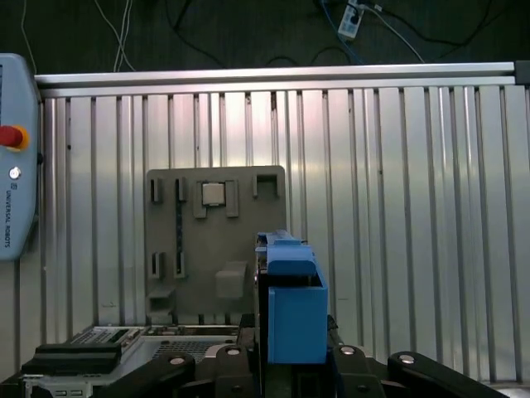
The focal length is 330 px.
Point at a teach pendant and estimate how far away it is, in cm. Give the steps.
Location: (13, 157)
Opposite edges: (19, 55), (19, 256)
Size in the image = 256 − 55 = 201 px
Physical size ≈ 28.8 cm
Depth = focal length × physical size ÷ size in the image = 330 × 28.8 ÷ 201 = 47.3 cm
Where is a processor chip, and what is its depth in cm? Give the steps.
Location: (213, 192)
Opposite edges: (213, 182), (213, 206)
Size in the image = 206 − 182 = 24 px
Physical size ≈ 3.4 cm
Depth = focal length × physical size ÷ size in the image = 330 × 3.4 ÷ 24 = 46.8 cm
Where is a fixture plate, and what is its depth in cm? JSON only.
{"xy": [215, 240], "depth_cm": 49.0}
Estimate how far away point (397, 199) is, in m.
0.505
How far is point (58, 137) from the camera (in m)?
0.504
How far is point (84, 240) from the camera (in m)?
0.498
